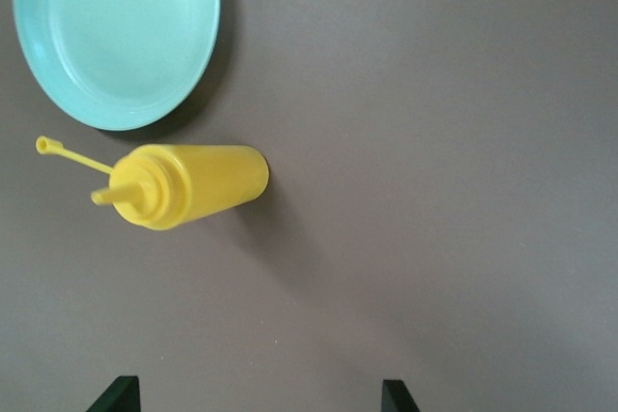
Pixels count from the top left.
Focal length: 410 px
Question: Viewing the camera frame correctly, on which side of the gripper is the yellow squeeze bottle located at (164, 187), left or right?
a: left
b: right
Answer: a

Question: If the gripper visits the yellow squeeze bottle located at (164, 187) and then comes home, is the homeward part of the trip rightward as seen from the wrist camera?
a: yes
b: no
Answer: a

